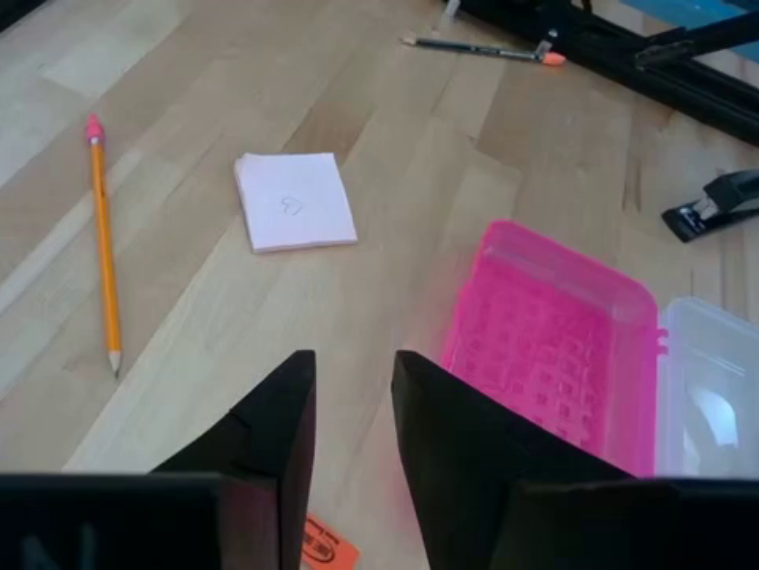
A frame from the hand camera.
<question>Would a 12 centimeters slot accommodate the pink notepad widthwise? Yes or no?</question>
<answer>yes</answer>
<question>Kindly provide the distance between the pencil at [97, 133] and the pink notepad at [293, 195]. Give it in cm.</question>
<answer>14.7</answer>
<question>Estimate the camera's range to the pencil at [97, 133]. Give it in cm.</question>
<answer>36.6</answer>
